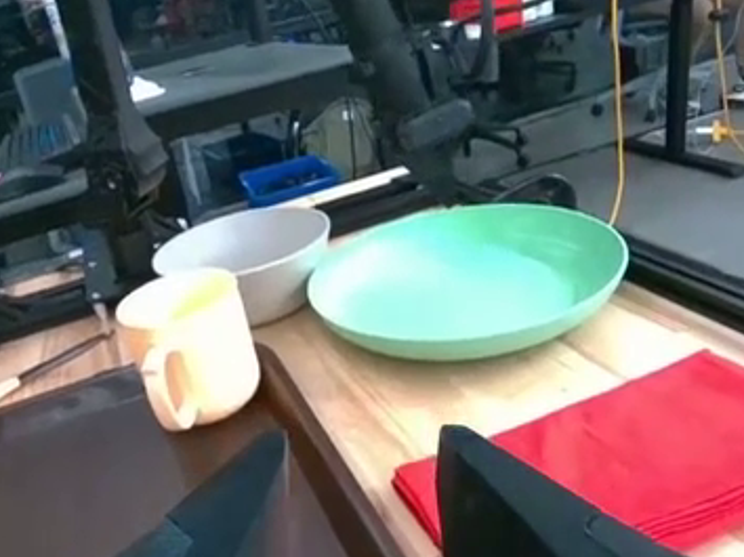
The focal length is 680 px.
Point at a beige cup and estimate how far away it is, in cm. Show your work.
Pixel: (200, 396)
Endpoints: (169, 277), (216, 418)
Size in pixels = √((216 − 169)² + (418 − 277)²) = 149 px
Physical size ≈ 11.0 cm
Depth = focal length × physical size / size in pixels = 680 × 11.0 / 149 = 50.2 cm
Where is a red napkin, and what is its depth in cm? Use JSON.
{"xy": [698, 444], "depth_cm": 36.0}
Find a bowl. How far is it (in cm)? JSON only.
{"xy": [265, 242], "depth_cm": 69.9}
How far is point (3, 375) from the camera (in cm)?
63.9
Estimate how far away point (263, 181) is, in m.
3.355
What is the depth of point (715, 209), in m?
2.600
